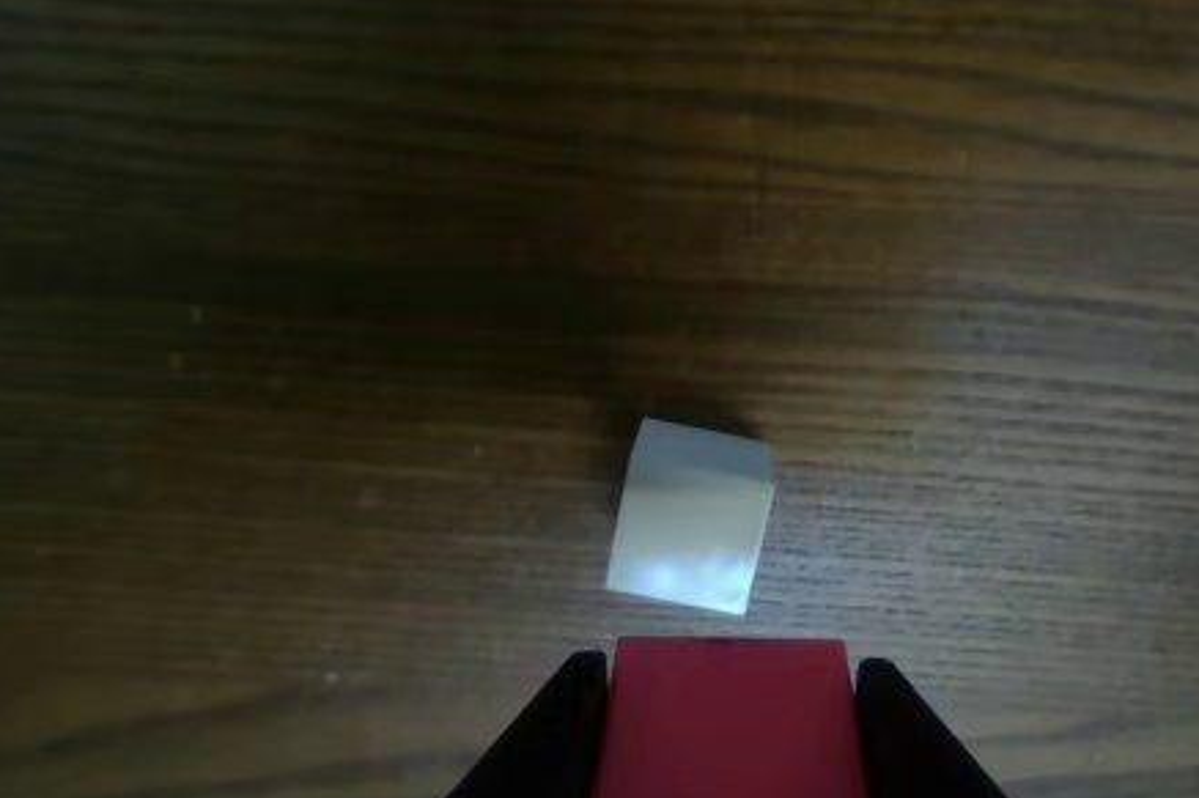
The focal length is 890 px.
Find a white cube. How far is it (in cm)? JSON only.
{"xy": [692, 516], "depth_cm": 16.1}
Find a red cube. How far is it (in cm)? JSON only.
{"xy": [731, 766], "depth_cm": 8.0}
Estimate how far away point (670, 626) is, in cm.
18.6
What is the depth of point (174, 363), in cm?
17.5
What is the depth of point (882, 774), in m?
0.07
